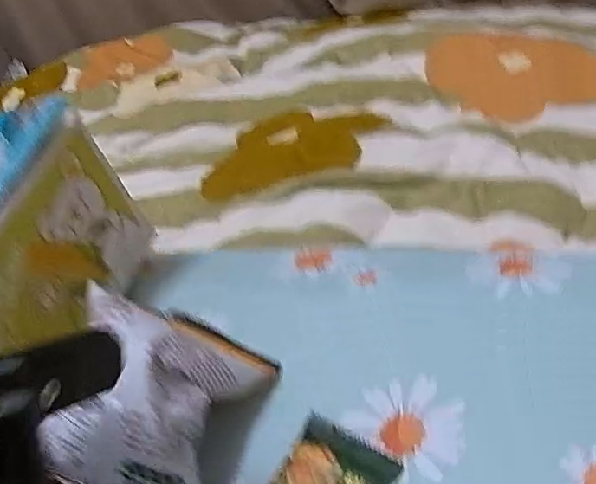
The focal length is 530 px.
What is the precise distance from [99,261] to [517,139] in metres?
0.552

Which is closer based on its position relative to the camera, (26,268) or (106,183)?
(26,268)

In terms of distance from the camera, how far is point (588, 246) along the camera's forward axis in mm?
510

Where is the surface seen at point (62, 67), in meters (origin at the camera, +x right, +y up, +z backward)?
(-0.613, 0.479, -1.228)

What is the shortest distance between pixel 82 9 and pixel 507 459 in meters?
1.627

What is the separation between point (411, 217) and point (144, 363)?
452mm

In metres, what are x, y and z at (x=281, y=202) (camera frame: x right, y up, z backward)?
(-0.021, 0.051, -0.677)

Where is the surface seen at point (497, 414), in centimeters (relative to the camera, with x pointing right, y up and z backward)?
(9.2, -7.8, -22.2)

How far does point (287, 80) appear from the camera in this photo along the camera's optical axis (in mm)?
953

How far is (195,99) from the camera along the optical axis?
39.33 inches

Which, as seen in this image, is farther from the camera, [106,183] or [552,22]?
[552,22]

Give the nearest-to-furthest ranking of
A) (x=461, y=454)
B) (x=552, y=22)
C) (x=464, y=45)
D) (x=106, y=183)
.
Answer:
1. (x=461, y=454)
2. (x=106, y=183)
3. (x=464, y=45)
4. (x=552, y=22)

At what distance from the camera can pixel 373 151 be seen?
0.699 m

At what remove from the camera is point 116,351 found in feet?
0.471

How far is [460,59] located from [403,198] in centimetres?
32.6

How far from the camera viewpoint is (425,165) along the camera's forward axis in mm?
660

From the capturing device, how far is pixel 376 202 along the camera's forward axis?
0.643 meters

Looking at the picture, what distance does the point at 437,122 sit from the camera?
0.730 m

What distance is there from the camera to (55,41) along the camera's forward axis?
145.6 cm

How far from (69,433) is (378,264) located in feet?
0.675

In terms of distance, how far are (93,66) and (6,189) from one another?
1118mm

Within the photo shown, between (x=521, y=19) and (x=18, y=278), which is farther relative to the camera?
(x=521, y=19)

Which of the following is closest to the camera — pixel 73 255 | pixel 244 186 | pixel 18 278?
pixel 18 278
